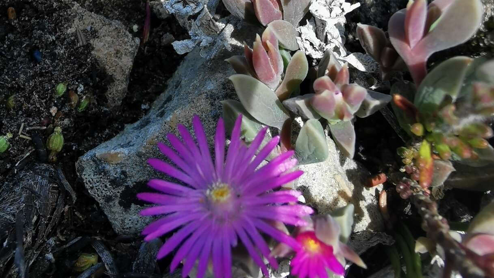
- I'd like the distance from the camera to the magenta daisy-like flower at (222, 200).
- about 16.3 centimetres
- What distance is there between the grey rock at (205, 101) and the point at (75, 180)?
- about 4.2 centimetres
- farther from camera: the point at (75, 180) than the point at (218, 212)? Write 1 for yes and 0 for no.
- 1
